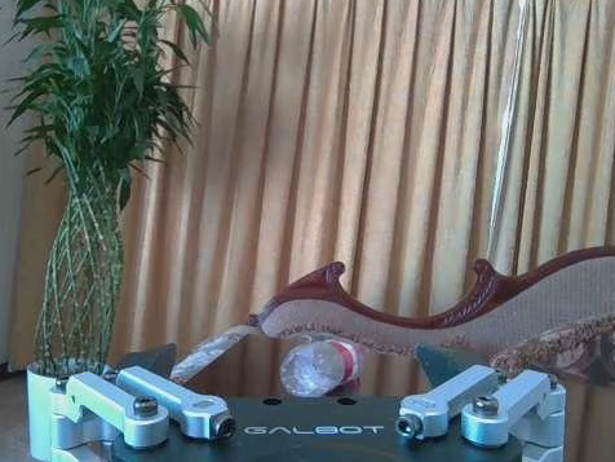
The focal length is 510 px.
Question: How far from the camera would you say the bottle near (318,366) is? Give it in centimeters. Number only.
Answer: 59.5

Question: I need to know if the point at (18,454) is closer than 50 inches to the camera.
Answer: no

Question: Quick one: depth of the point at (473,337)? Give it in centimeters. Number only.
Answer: 194.1

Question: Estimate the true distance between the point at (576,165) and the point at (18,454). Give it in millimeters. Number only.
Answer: 2762

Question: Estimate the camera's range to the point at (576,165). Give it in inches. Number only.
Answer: 98.2

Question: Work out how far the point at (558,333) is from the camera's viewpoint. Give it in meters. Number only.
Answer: 1.749

